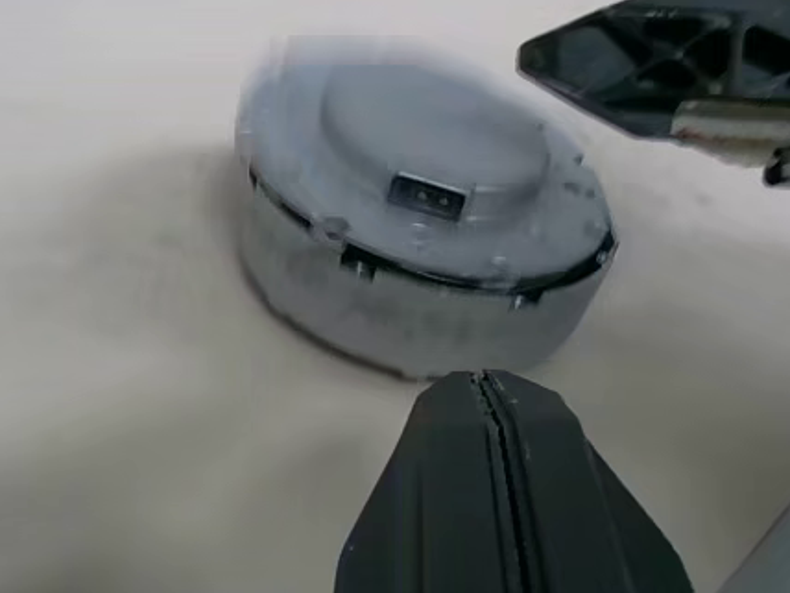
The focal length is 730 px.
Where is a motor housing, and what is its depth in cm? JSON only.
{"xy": [397, 303], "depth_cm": 14.7}
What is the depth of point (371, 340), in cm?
15.5
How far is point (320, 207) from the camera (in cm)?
14.7
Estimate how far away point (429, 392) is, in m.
0.090
